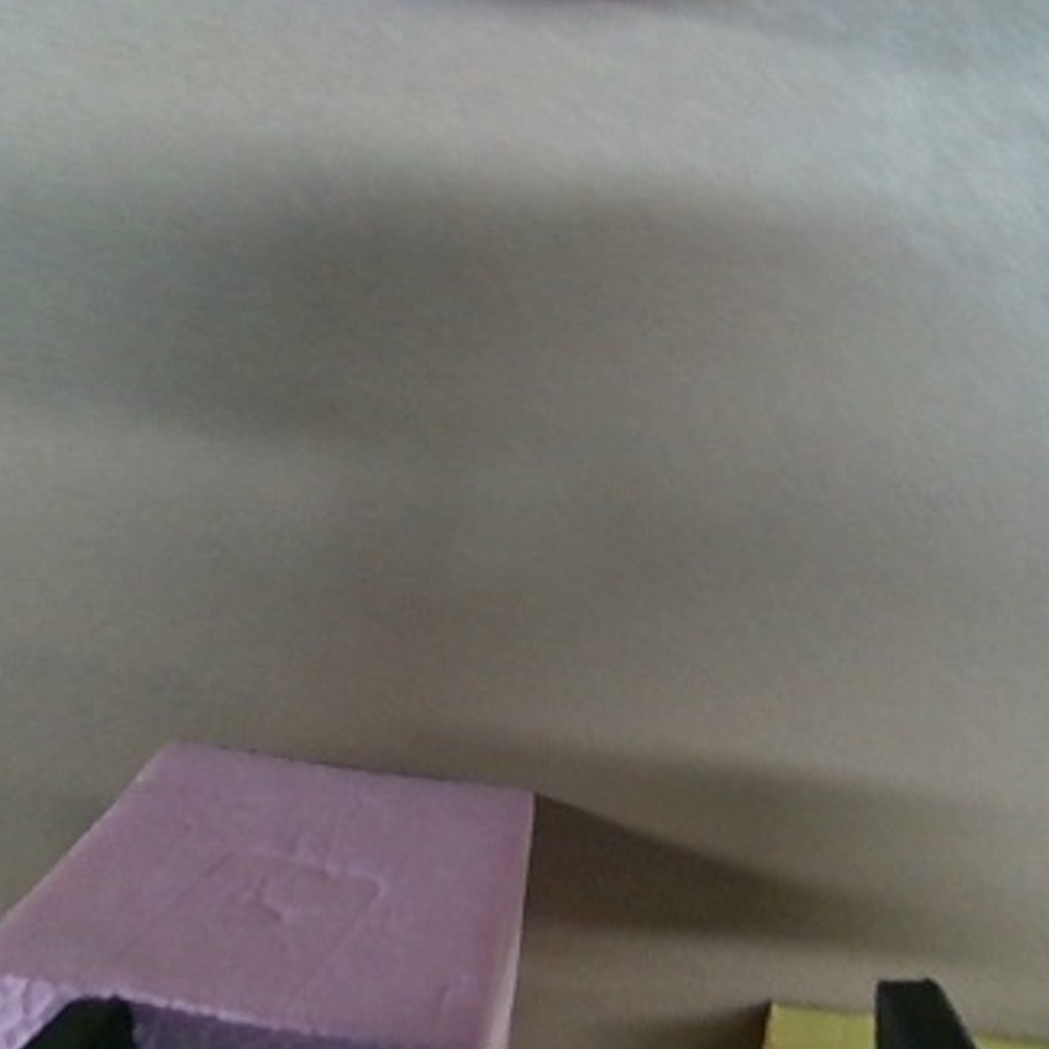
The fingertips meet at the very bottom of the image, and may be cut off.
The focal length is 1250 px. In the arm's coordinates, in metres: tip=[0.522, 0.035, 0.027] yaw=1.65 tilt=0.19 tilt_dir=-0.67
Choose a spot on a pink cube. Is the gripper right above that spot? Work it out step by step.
Pink cube: at (279, 1005)
Where the gripper would land: (509, 998)
Offset right in the image ≈ -0.021 m
Offset up in the image ≈ 0.014 m
Image right, in the arm's axes = (cos(yaw), sin(yaw)) = (cos(1.65), sin(1.65)) = (-0.079, 0.997)
Image up, in the arm's axes = (-sin(yaw), cos(yaw)) = (-0.997, -0.079)
Move = offset right × image right + offset up × image up = -0.021 × (-0.079, 0.997) + 0.014 × (-0.997, -0.079) = (-0.012, -0.022) m
Goal = tip + move = (0.522, 0.035) + (-0.012, -0.022) = (0.510, 0.013) m
Distance to move = √((-0.012)² + (-0.022)²) = 0.025 m
Lined up (within 0.02 m)? 0.025 ≥ 0.02, so no
